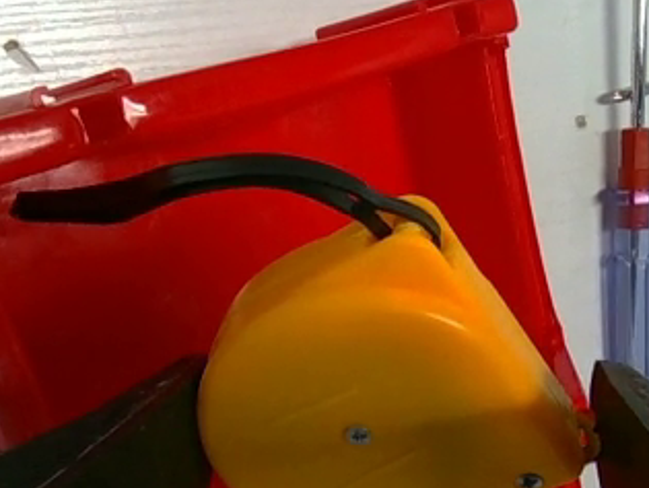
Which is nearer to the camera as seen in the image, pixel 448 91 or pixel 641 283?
pixel 448 91

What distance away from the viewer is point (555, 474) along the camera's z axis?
0.422ft

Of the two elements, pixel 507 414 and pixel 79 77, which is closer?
pixel 507 414

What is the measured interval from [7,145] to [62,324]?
0.308 ft

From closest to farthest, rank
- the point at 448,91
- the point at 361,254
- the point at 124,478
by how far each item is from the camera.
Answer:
the point at 124,478
the point at 361,254
the point at 448,91

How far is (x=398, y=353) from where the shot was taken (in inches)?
4.82

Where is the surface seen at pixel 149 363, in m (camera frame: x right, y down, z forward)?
(-0.049, 0.034, 0.237)

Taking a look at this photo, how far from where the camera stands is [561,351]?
0.257m

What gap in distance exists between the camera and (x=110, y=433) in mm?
107

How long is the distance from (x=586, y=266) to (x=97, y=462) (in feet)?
0.872

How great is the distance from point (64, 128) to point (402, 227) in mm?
59

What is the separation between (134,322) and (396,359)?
12.8 cm

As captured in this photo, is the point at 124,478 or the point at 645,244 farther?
the point at 645,244

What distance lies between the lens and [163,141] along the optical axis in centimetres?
15.7

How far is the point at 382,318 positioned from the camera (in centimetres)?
12.1

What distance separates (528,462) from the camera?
0.128 m

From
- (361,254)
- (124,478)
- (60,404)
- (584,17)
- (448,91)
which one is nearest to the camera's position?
(124,478)

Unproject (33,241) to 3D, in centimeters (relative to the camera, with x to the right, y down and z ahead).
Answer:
(-7.3, 0.0, 21.6)

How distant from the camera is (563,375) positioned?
26.2 cm

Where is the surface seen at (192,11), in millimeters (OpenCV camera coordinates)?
(-36, -66, 239)

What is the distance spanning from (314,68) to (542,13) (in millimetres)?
166

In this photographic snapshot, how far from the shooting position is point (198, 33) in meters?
0.241

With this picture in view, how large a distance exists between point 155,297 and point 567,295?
6.75 inches
